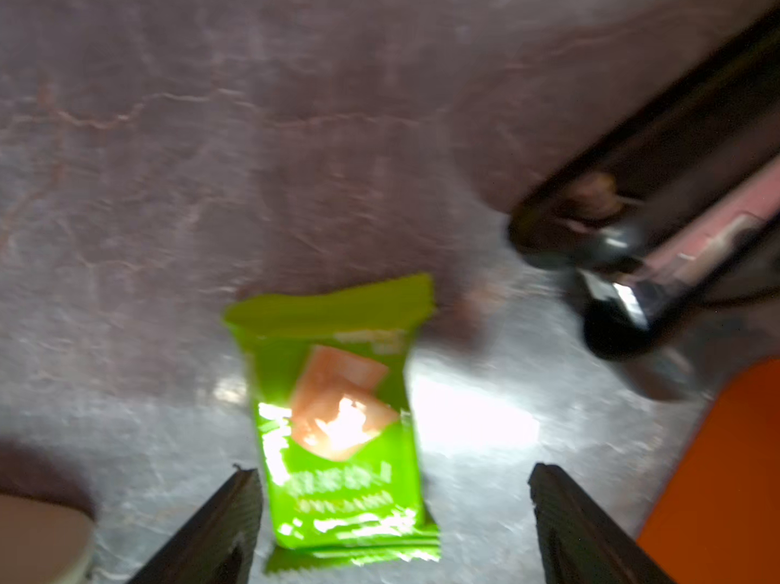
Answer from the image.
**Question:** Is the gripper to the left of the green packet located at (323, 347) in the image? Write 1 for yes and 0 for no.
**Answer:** 0

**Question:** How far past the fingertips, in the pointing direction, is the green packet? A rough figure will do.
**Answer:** 1 centimeter.

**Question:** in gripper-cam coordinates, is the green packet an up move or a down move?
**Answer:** Up.

